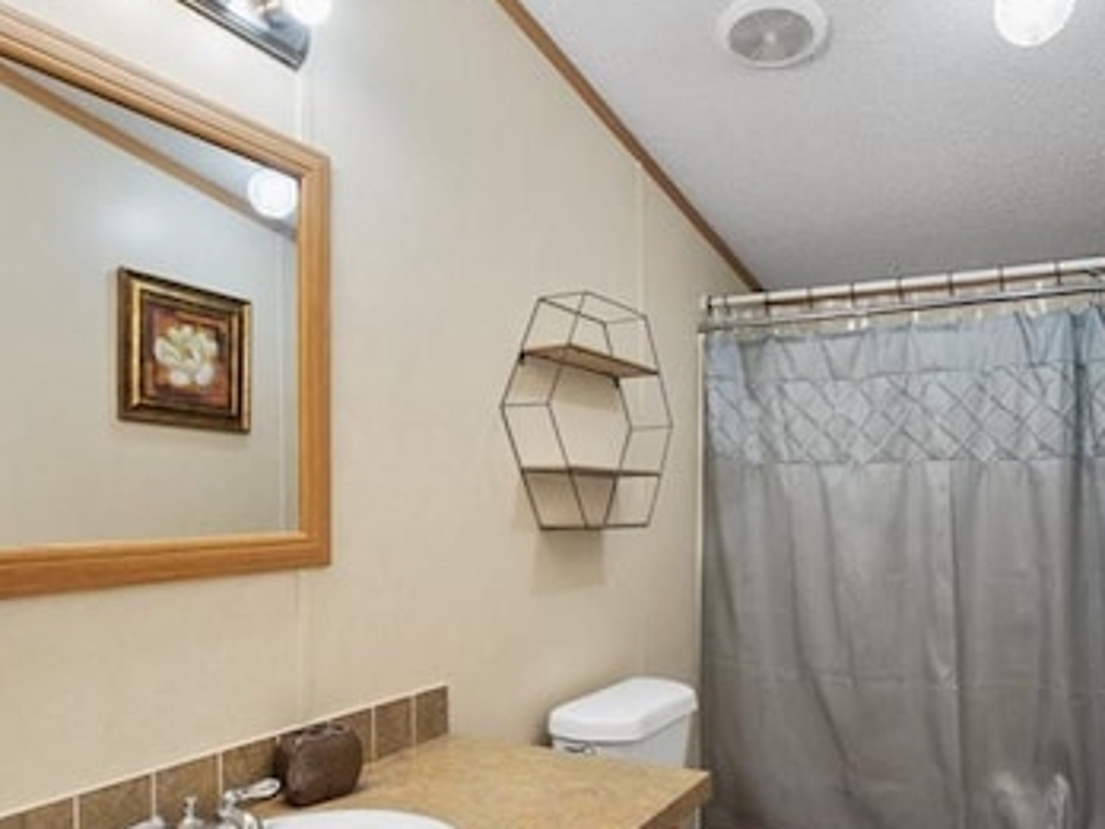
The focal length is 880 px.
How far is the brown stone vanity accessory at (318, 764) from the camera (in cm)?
131.7
